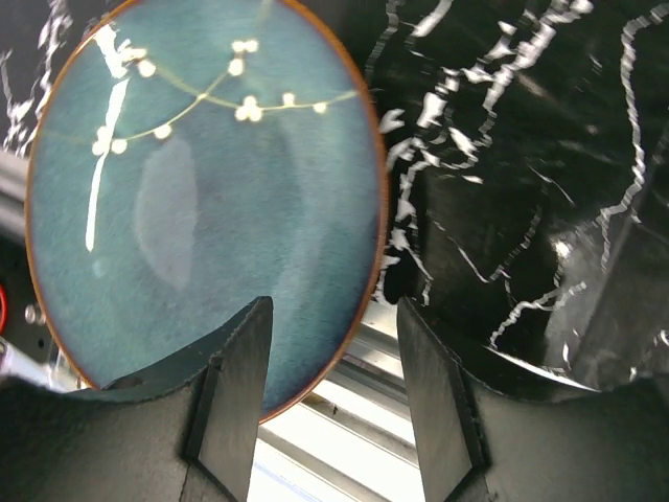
> What distance along the pointing axis separates the jaws from the teal plate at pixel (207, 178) in m? Round it. Format: JSON
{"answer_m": 0.08}
> how much do we shift the wrist sideways to center the fingers on the teal plate
[m] Round it. Format: JSON Count right as positive.
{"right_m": -0.07}
